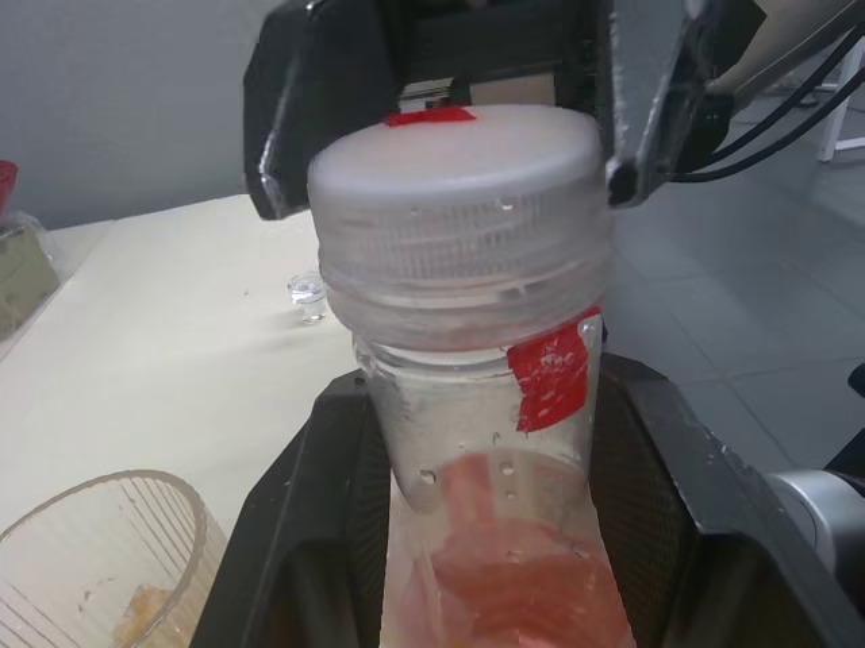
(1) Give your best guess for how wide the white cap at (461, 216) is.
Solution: about 32 mm
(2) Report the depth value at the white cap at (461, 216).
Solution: about 52 mm
